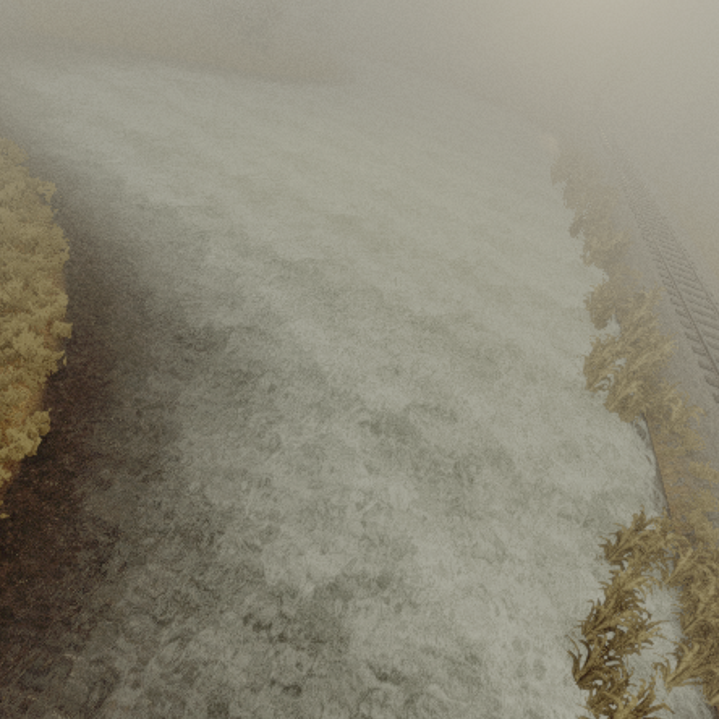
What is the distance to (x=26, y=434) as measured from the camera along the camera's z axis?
950 centimetres

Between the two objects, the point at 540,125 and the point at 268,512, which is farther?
the point at 540,125

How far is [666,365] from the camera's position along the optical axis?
16972mm

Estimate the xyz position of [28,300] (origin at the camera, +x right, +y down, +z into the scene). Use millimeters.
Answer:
(-7533, -1382, 11778)

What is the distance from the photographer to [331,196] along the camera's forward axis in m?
23.2

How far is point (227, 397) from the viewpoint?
38.8ft

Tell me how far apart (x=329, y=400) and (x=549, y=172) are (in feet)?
109

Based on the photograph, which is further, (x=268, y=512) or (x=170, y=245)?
(x=170, y=245)

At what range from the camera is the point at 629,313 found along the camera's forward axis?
62.8 ft

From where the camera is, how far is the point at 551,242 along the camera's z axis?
86.3ft

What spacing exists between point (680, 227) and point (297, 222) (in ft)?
87.9

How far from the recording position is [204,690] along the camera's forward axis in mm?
7582

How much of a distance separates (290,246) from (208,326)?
5.89m

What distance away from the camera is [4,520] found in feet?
27.7

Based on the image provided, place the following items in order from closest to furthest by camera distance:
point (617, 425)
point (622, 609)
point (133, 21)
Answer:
point (622, 609)
point (617, 425)
point (133, 21)

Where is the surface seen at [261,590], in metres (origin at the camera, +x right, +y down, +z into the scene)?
(-1.61, 3.75, 8.84)

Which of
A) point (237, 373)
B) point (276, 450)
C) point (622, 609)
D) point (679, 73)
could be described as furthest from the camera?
point (679, 73)

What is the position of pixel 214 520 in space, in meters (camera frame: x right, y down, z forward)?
(-2.58, 2.83, 9.51)

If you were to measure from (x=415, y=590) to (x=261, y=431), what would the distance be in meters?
4.41

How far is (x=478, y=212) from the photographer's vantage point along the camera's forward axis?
1059 inches

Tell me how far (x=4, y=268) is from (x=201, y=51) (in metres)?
32.3

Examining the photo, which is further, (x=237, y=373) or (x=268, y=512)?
(x=237, y=373)
